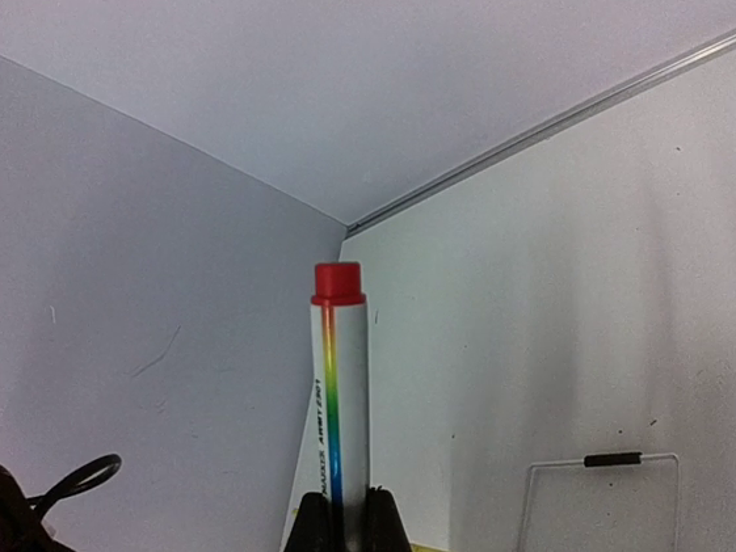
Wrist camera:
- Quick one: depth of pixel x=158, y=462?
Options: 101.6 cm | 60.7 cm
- 60.7 cm
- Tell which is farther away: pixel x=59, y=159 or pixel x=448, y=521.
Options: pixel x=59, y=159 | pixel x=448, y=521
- pixel x=59, y=159
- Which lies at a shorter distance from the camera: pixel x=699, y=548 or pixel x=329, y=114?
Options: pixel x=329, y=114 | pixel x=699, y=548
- pixel x=699, y=548
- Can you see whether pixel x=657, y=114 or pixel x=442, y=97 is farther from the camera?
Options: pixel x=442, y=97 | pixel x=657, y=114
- pixel x=442, y=97
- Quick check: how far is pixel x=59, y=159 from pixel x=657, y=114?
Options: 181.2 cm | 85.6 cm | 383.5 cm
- 85.6 cm
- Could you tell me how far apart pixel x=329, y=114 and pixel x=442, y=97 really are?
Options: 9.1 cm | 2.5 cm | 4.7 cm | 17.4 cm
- 17.4 cm
